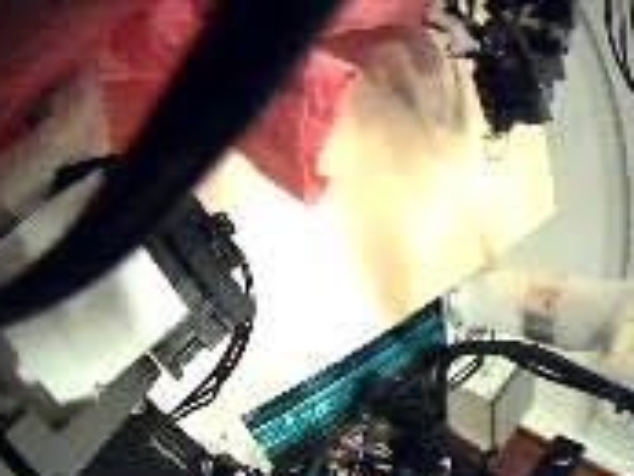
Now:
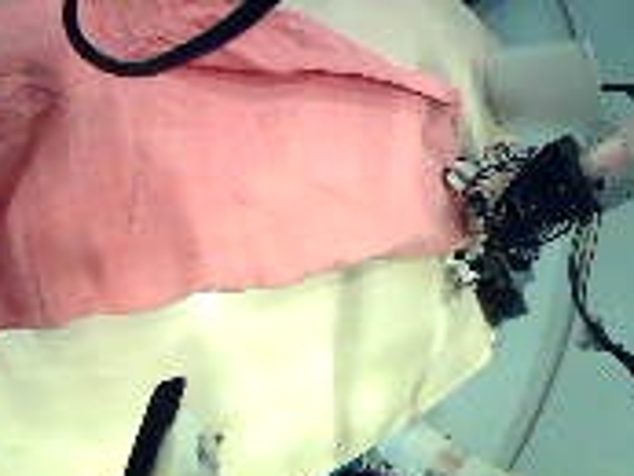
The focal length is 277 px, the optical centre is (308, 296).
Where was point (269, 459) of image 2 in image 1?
[312, 277]
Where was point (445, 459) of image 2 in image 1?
[542, 292]
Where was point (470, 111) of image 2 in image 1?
out of view
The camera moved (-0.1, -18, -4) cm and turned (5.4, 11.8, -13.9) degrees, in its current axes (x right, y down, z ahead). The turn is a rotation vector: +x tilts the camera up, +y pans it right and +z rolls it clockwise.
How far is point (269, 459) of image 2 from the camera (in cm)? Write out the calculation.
Same point in image 1: (312, 277)
Lens distortion: too large to triangulate
Estimated depth ≈ 28.0 cm
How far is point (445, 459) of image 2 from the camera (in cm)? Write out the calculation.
Same point in image 1: (542, 292)
Lens distortion: too large to triangulate
Estimated depth ≈ 37.6 cm
